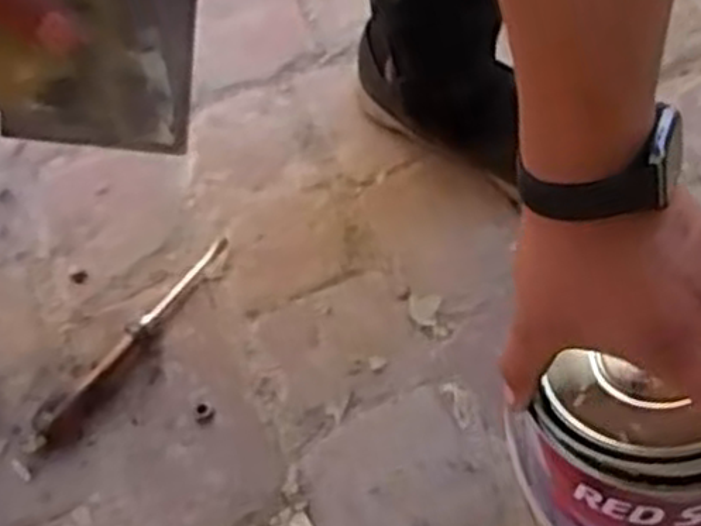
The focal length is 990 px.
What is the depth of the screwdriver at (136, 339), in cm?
74.6
